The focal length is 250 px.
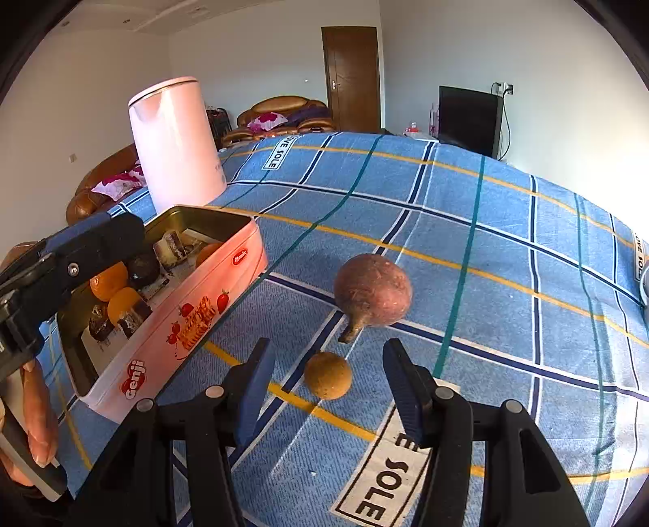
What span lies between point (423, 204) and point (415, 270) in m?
0.11

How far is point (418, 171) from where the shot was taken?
28.4 centimetres

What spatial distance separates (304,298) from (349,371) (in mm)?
78

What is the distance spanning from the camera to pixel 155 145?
257 millimetres

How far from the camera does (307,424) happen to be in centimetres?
12.1

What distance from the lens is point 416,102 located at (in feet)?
7.39

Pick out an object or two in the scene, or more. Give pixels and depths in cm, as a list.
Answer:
- larger reddish-brown fruit (372,295): 14.2 cm
- small round brown fruit (327,375): 12.3 cm
- blue checked cloth (507,227): 22.6 cm
- pink tin (179,320): 14.6 cm

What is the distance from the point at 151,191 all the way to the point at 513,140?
1692 mm

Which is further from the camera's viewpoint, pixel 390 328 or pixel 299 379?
pixel 390 328

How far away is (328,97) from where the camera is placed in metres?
3.27

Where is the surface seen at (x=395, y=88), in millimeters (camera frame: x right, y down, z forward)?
(981, -2758, 2729)

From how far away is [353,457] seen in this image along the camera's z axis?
0.347 feet

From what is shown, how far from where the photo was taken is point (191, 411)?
0.06m

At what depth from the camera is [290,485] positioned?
0.313ft

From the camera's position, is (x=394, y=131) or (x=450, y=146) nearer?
(x=450, y=146)

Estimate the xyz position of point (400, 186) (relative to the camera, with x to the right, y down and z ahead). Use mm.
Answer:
(91, -115, 285)

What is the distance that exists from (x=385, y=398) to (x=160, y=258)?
237 mm
